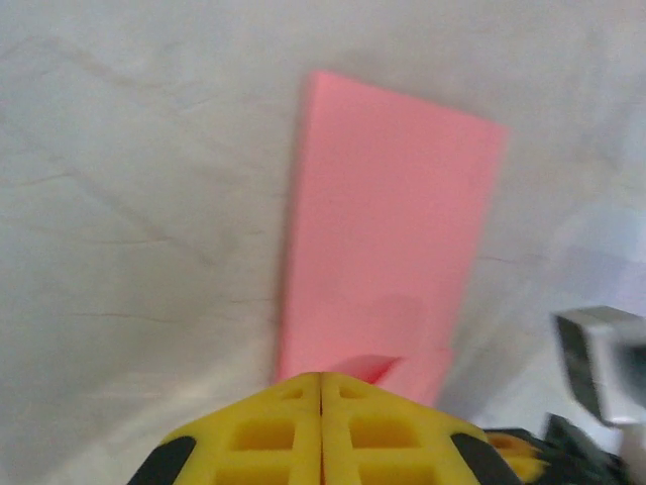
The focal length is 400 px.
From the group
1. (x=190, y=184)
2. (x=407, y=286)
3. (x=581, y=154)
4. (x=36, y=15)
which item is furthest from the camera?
(x=581, y=154)

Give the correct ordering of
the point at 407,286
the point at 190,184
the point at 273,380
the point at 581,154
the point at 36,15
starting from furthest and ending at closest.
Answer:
1. the point at 581,154
2. the point at 407,286
3. the point at 273,380
4. the point at 190,184
5. the point at 36,15

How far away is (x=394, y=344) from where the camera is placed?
16.0 centimetres

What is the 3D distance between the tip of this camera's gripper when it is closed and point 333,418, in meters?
0.025

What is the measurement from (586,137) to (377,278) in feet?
0.581

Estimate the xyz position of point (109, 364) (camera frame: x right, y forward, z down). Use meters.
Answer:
(-0.048, 0.090, 0.028)

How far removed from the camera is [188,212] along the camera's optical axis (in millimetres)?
92

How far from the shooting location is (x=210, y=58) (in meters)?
0.086

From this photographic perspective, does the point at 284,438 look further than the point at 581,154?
No

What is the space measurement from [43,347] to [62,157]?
3.9 centimetres

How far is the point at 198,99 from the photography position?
87 millimetres

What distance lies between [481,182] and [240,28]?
12.2 centimetres

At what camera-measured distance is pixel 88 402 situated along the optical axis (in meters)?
0.089

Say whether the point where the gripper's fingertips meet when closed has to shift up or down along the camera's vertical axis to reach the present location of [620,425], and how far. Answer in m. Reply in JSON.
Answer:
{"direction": "down", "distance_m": 0.036}

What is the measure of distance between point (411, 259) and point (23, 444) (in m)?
0.125

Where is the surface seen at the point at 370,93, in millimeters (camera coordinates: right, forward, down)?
(16, 118, -45)

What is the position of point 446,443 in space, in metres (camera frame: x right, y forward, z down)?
(0.020, 0.061, 0.031)

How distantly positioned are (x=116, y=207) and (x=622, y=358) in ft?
0.588

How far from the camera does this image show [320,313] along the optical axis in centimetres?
12.9

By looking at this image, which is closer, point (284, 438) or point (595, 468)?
point (284, 438)

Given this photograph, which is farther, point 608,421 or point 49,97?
point 608,421

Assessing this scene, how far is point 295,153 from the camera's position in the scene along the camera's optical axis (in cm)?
10.7

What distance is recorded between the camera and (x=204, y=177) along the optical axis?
0.304 ft

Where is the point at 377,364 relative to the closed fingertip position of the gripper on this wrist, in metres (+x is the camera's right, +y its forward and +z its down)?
(0.023, 0.063, 0.012)

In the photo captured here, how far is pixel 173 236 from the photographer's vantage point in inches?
3.61

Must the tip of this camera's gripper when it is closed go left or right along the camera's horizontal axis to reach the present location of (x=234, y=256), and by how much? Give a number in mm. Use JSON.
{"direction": "left", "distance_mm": 22}
